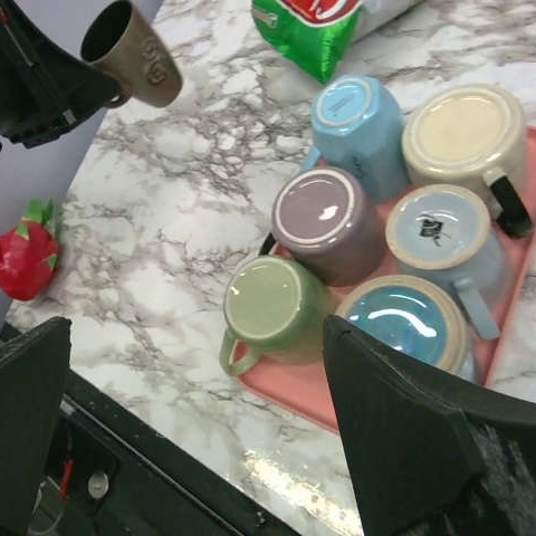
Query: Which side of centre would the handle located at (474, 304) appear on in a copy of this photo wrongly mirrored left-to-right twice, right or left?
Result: Right
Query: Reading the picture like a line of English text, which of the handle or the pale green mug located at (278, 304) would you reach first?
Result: The pale green mug
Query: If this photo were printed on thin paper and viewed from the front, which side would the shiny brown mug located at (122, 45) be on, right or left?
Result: Left
